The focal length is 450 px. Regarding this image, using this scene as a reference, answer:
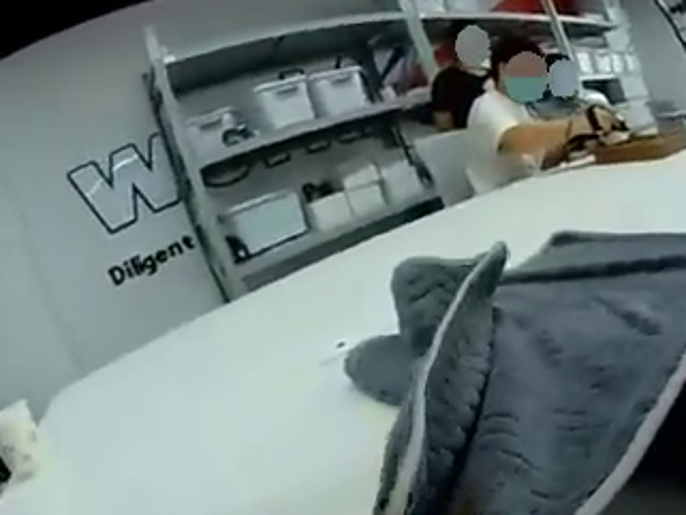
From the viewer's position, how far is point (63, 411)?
691 mm

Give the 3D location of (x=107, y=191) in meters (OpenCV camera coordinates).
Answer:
(-1.372, -0.435, 2.387)

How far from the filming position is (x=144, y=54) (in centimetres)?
247.2

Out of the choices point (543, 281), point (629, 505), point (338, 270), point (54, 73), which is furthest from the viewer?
point (54, 73)

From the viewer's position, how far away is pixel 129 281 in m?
2.435

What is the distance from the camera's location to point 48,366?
2129 mm

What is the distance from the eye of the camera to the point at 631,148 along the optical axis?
1164 mm

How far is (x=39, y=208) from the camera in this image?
217.0cm

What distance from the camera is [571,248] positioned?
49.6 cm

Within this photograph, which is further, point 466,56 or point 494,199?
point 466,56

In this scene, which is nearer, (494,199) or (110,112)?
(494,199)

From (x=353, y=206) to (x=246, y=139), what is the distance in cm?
79.8

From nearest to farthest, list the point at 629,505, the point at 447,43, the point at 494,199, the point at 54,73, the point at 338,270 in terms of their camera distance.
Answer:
the point at 629,505
the point at 338,270
the point at 494,199
the point at 54,73
the point at 447,43

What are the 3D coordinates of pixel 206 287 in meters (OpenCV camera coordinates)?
(-0.825, 0.160, 2.642)

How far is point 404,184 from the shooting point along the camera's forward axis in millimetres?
2841

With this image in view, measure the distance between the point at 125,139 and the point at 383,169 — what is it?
159.7 centimetres

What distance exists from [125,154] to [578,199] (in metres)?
2.440

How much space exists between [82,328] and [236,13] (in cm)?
221.2

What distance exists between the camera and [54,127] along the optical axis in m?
2.220

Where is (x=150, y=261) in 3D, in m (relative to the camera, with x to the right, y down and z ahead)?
(-1.130, -0.009, 2.499)

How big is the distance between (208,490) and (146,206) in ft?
8.160

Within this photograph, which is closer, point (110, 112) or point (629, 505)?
point (629, 505)

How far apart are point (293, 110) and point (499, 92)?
100.9cm
